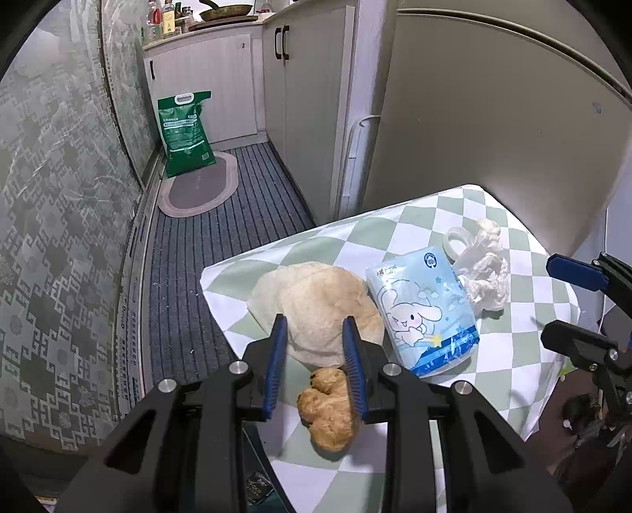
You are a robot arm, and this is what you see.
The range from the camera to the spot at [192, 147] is 98.5 cm.
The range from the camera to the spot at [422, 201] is 20.6 cm.
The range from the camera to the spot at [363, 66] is 34.5 cm.
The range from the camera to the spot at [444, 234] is 18.3 cm.
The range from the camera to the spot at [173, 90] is 81.4 cm.
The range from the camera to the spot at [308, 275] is 14.5 cm.
